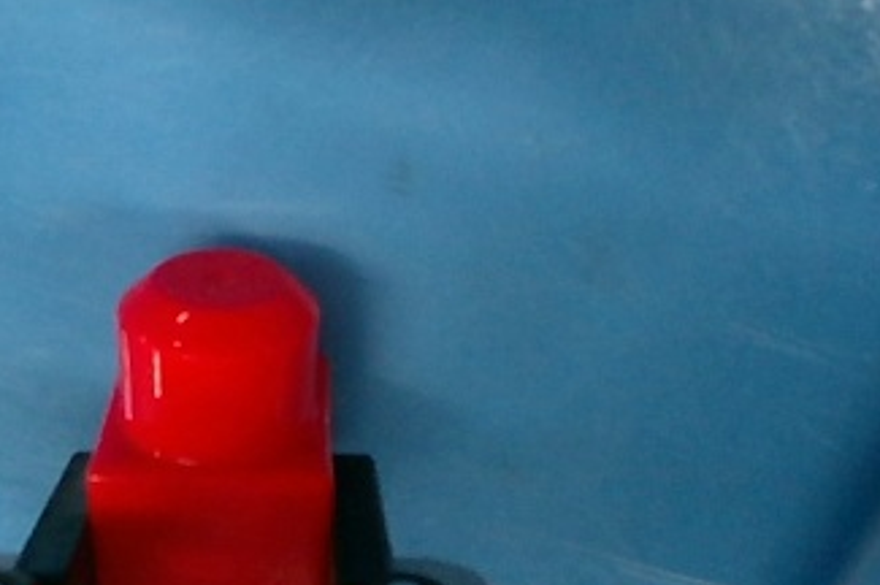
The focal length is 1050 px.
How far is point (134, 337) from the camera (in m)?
0.14
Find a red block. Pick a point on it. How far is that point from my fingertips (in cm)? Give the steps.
Where the fingertips would meet: pixel (218, 557), depth ≈ 16.4 cm
Red block: pixel (212, 494), depth ≈ 13.2 cm
Forward = object depth - fingertip depth = 13.2 - 16.4 = -3.2 cm
Right of the fingertips ≈ 0.1 cm
Down from the fingertips ≈ -2.0 cm
Straight-line distance = sqrt(forward^2 + right^2 + down^2) = sqrt((-3.2)^2 + 0.1^2 + (-2.0)^2) = 3.8 cm
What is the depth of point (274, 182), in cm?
15.3
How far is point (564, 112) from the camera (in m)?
0.15
